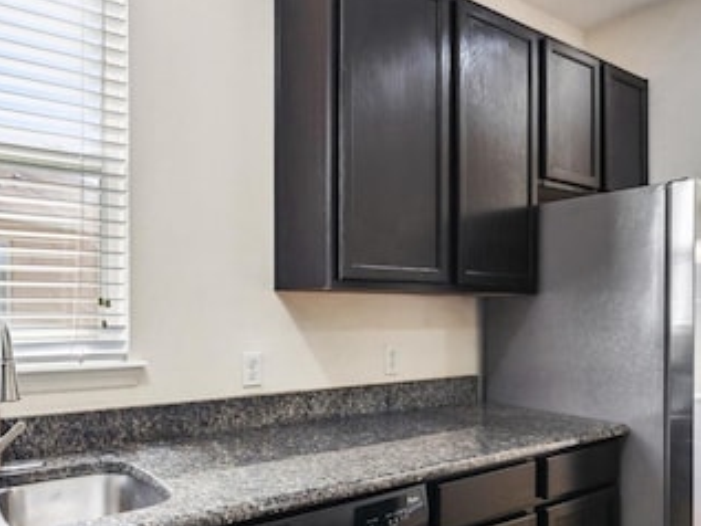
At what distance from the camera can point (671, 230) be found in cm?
224

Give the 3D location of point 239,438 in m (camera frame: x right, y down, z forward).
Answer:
(-0.35, 0.55, 1.84)

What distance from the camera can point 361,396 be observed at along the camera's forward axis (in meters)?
2.34

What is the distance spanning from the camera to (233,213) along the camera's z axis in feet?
6.61

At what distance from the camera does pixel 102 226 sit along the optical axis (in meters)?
1.76

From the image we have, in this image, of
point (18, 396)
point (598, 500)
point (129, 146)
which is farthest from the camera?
point (598, 500)

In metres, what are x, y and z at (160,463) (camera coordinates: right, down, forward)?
(-0.51, 0.53, 1.52)

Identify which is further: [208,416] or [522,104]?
[522,104]

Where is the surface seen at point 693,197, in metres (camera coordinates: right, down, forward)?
(1.10, -0.20, 2.22)

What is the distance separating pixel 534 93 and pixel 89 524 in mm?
2262

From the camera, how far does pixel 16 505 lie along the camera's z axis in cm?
136

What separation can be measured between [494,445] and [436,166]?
37.1 inches

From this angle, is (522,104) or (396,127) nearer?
(396,127)

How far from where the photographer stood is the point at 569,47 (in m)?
2.79

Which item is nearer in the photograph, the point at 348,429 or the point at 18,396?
the point at 18,396

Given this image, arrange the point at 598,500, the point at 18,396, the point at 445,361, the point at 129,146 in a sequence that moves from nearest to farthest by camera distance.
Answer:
1. the point at 18,396
2. the point at 129,146
3. the point at 598,500
4. the point at 445,361

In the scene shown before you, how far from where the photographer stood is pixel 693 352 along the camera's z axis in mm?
2204

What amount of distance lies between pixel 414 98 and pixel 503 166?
0.51m

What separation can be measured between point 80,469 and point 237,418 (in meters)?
0.58

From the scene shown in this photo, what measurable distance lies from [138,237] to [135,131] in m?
0.32

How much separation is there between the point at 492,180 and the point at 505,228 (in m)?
0.20

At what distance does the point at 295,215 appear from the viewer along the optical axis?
204 centimetres

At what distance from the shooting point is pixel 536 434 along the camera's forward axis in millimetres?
2096
